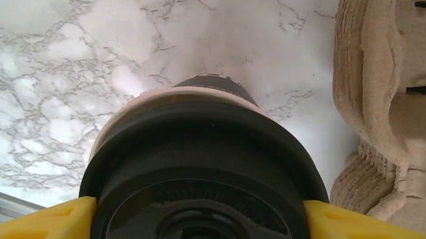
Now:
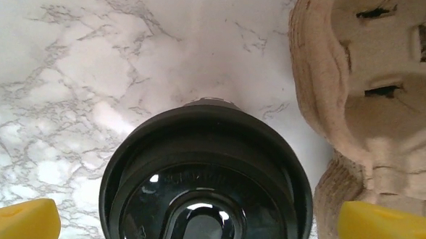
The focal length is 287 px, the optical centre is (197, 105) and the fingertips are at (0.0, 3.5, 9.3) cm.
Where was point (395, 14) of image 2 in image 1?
out of view
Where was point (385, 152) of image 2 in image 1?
[421, 155]
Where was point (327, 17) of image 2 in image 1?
[392, 1]
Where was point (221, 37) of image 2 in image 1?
[257, 11]
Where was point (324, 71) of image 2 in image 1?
[378, 61]
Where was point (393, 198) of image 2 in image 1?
[416, 201]
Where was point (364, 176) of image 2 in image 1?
[396, 177]
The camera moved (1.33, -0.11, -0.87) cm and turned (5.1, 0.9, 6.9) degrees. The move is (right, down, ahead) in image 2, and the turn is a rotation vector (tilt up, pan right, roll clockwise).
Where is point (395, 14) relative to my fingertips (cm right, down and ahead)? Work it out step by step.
In image 1: out of view, so can't triangulate
Depth by eye ≈ 15.9 cm
Right of the camera = (x − centre x) × depth / focal length = (395 − 197) × 15.9 / 287 = 11.0 cm
Down from the camera = (y − centre y) × depth / focal length = (14 − 105) × 15.9 / 287 = -5.0 cm
Offset = (right, down, depth) − fingertips = (11.0, -5.0, 15.9) − (0.0, 3.5, 9.3) = (11.0, -8.5, 6.6) cm
Between the fingers? no
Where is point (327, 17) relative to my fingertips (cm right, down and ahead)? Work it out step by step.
In image 1: (392, 1)
Lens distortion: small
Corrected for the turn = (392, 1) rotated by (-5.1, -0.9, -6.9) degrees = (368, 9)
Parallax in x = 368 − 327 = 41 px
Pixels from centre = 368 − 197 = 171 px
Depth = (focal length × move right − pixels from centre × move ahead) / parallax = (287 × 1.33 − 171 × (-0.87)) / 41 = (381.71 − (-148.77)) / 41 = 530.48 / 41 = 12.9 cm
Right of the camera = (x − centre x) × depth / focal length = (327 − 197) × 12.9 / 287 = 5.8 cm
Down from the camera = (y − centre y) × depth / focal length = (17 − 105) × 12.9 / 287 = -4.0 cm
Offset = (right, down, depth) − fingertips = (5.8, -4.0, 12.9) − (0.0, 3.5, 9.3) = (5.8, -7.5, 3.6) cm
Between the fingers? no
